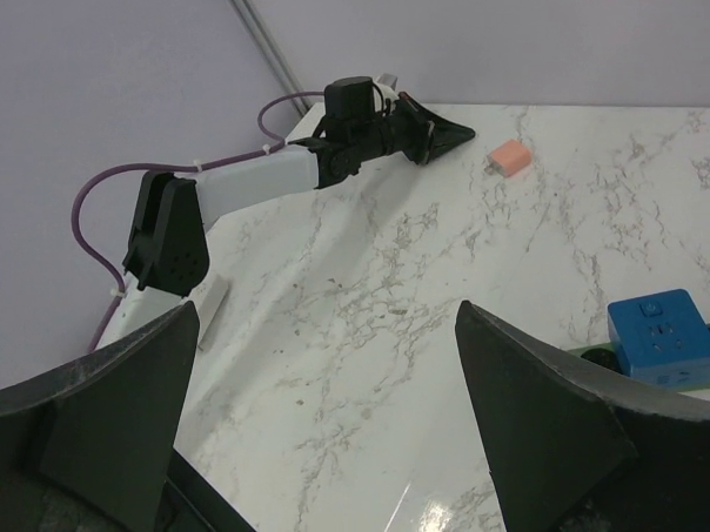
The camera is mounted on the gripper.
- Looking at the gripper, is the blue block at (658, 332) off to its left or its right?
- Right
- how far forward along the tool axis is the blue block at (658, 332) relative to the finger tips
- Approx. 100mm
